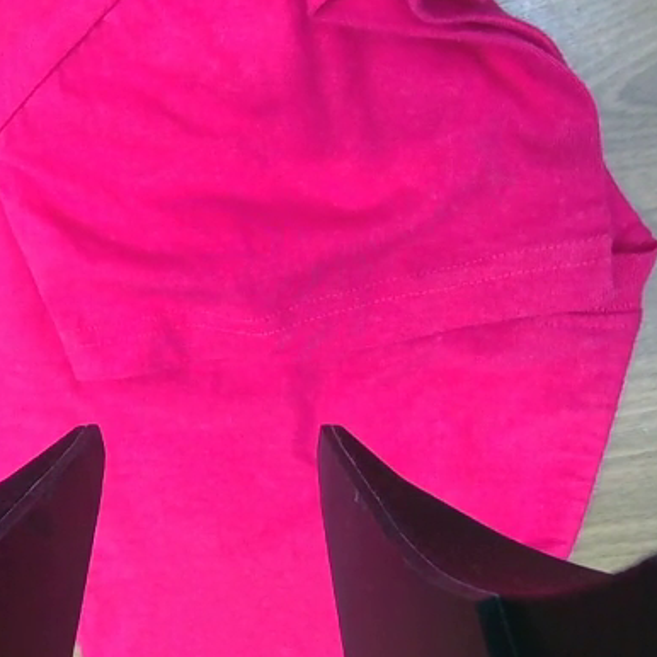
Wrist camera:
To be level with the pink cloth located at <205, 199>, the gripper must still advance 114 mm.
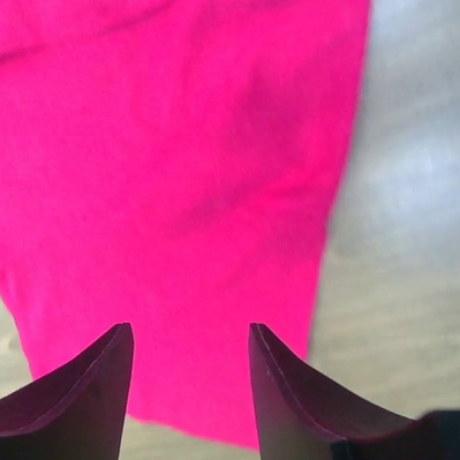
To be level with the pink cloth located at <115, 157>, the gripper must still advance 126 mm.
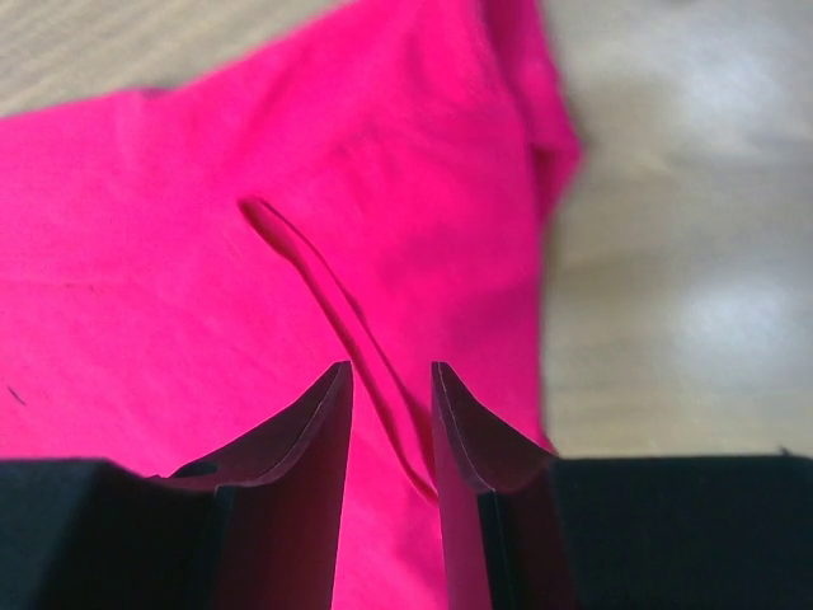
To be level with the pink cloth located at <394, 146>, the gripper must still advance 86 mm.
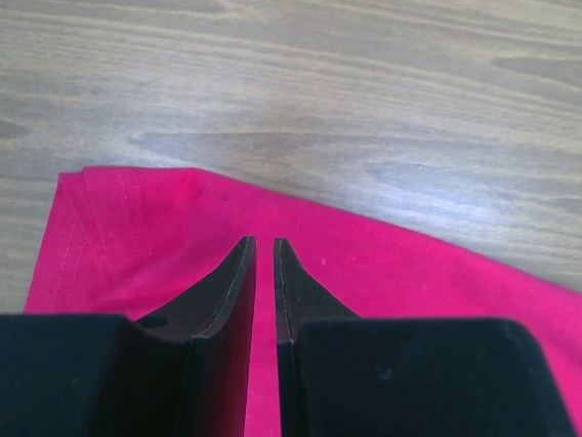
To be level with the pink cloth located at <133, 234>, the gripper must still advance 35 mm.
